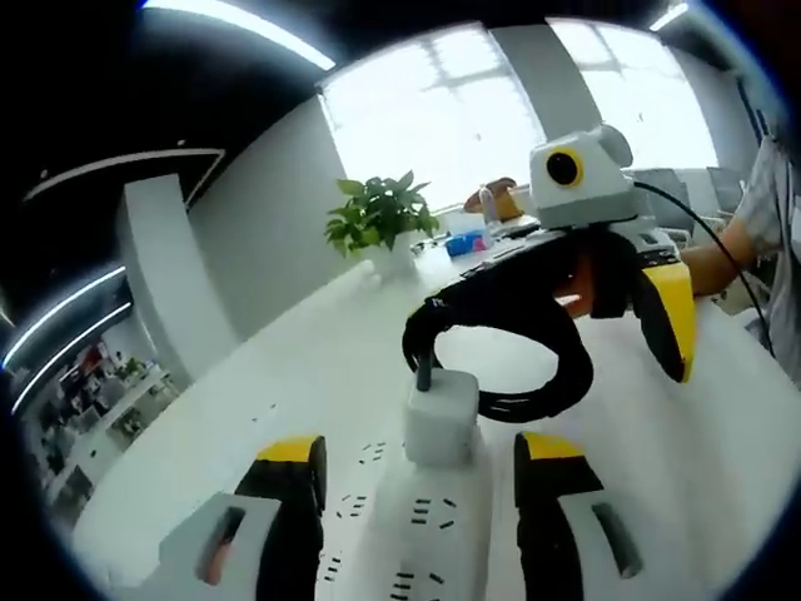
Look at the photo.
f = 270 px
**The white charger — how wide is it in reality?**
About 3.6 cm

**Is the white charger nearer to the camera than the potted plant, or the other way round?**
The white charger

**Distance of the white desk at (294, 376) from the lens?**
About 40.4 cm

